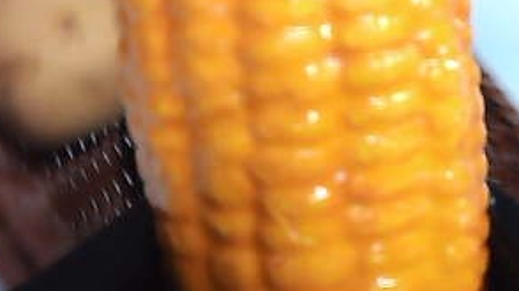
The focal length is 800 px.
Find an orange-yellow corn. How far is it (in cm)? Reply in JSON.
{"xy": [293, 92], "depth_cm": 8.8}
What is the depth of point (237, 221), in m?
0.091
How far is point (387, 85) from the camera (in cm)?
9.0
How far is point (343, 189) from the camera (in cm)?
9.0
